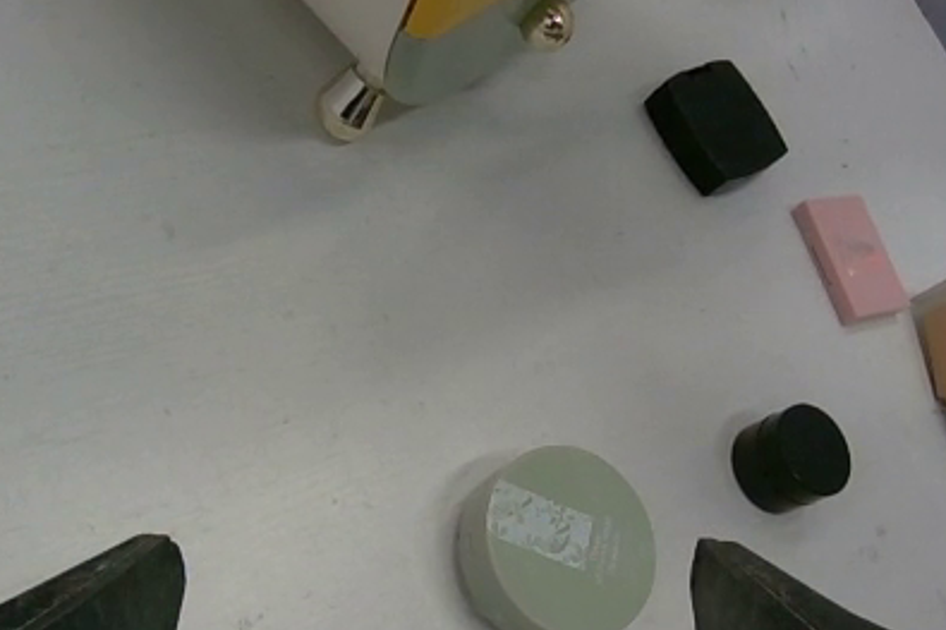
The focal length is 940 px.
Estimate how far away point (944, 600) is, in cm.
48.6
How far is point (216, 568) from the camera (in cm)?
32.1
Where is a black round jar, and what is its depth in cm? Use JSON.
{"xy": [786, 458], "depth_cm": 42.0}
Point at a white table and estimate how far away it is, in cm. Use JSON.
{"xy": [5, 303], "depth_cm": 31.6}
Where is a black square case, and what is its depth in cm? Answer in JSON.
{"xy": [714, 125], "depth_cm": 49.2}
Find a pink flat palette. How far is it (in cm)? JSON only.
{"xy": [849, 259], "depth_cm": 52.7}
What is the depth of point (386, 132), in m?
0.416
